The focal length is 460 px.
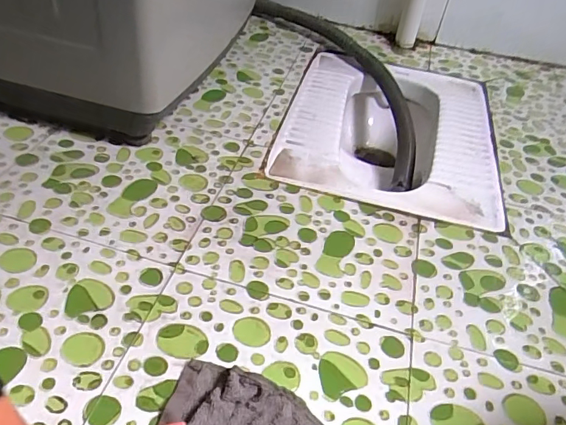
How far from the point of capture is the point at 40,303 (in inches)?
20.47

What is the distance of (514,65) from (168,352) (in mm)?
1115

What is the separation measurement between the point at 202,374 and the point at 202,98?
569 mm

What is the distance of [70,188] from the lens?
0.658m

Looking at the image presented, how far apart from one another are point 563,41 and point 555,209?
0.652 m

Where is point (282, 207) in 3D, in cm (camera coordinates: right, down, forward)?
(-0.1, -0.8, 68.9)

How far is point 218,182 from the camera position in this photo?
71.6cm

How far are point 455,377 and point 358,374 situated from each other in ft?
0.359

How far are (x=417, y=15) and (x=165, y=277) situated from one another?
0.997 m

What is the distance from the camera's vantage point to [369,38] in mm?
1218

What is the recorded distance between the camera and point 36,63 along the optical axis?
65.7 cm

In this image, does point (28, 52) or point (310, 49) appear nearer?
point (28, 52)

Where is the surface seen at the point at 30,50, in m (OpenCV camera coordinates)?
(-0.355, -0.227, 0.646)

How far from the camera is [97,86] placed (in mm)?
665

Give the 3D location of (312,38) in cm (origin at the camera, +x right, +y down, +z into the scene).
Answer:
(7.3, -43.2, 115.1)

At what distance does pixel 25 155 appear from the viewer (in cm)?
69.6

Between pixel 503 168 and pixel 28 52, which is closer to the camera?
pixel 28 52

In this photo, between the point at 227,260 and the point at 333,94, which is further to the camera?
the point at 333,94

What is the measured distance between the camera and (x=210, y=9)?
3.762 feet

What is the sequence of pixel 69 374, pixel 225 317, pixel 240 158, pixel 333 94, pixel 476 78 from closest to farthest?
pixel 69 374, pixel 225 317, pixel 240 158, pixel 333 94, pixel 476 78

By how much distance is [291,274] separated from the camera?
1.960 ft

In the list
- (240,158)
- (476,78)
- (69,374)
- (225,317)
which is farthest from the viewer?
(476,78)

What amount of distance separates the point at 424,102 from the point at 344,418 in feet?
2.627
